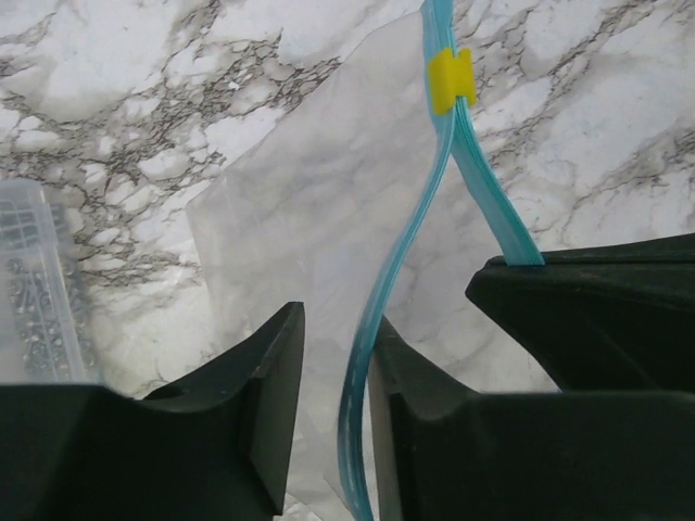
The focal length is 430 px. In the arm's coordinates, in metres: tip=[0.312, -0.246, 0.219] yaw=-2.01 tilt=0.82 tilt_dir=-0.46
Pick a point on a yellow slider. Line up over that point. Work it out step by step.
Yellow slider: at (451, 81)
Spot straight below the gripper: (338, 275)
Error right in the image ≈ 0.031 m
Error up in the image ≈ 0.068 m
Image right, in the arm's axes = (cos(yaw), sin(yaw)) = (cos(-2.01), sin(-2.01)) = (-0.425, -0.905)
Image up, in the arm's axes = (-sin(yaw), cos(yaw)) = (0.905, -0.425)
Move = error right × image right + error up × image up = 0.031 × (-0.425, -0.905) + 0.068 × (0.905, -0.425) = (0.048, -0.057) m
New position = tip + move = (0.312, -0.246) + (0.048, -0.057) = (0.360, -0.303) m
Length of the move = √(0.048² + (-0.057)²) = 0.075 m
Lined up before the move (within 0.02 m)? 0.075 ≥ 0.02, so no
